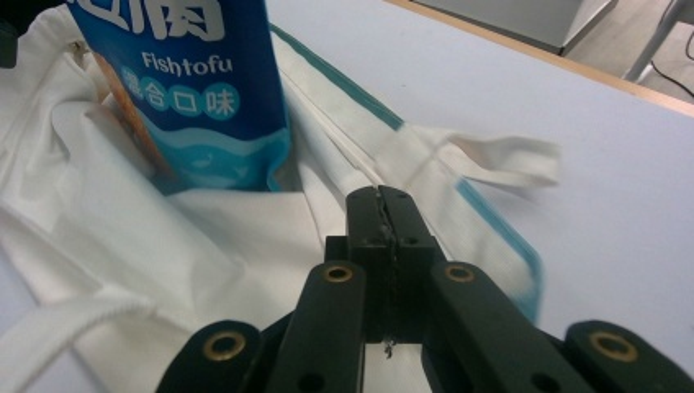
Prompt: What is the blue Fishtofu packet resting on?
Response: White fabric

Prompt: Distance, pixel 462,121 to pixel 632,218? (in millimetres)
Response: 136 mm.

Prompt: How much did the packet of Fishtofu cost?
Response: Can't tell from the photo.

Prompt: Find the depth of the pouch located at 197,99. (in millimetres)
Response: 147 mm.

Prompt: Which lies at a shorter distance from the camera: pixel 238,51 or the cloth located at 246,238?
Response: Pixel 238,51.

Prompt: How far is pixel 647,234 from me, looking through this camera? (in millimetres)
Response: 226 mm.

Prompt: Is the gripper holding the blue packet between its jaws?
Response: No, its jaws are closed and empty.

